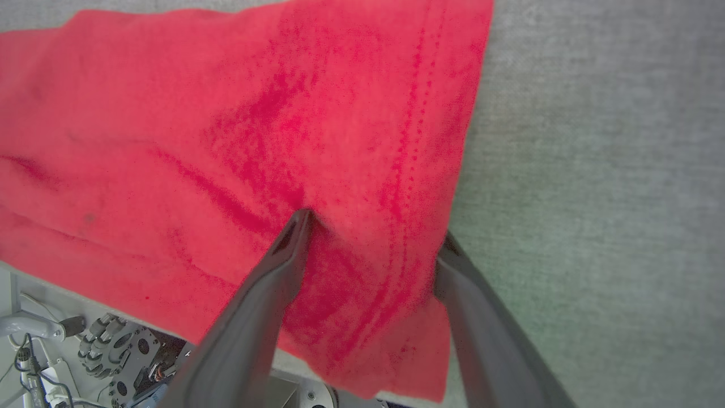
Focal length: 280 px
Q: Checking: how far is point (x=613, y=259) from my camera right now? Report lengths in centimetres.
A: The camera is 8.1 cm from point (x=613, y=259).
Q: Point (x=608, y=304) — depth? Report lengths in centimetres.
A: I'd estimate 8.1 cm.
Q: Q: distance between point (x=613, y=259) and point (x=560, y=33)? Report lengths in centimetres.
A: My estimate is 6.7 cm.
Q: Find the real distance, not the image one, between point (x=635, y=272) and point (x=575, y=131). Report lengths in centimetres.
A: approx 4.6 cm
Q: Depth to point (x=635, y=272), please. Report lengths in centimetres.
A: It's roughly 7.9 cm from the lens.
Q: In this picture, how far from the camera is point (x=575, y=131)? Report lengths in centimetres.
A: It's about 7.8 cm away.
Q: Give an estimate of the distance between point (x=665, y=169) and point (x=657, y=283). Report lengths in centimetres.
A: Just about 3.4 cm.
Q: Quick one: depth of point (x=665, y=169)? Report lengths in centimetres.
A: About 7.2 cm.
